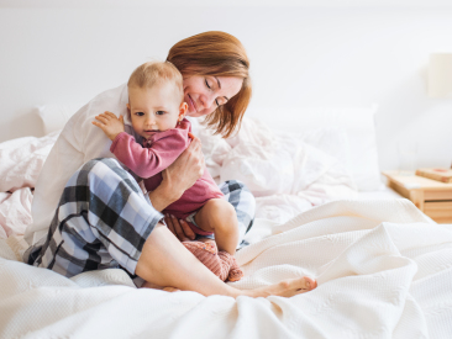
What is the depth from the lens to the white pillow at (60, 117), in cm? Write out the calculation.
Opposite edges: (36, 108), (79, 108)
Physical size across the view ≈ 20.9 cm
Apparent size = 79 - 36 = 43 px
Focal length ≈ 510 px
Distance = focal length * physical size / apparent size = 510 * 20.9 / 43 = 247.9 cm
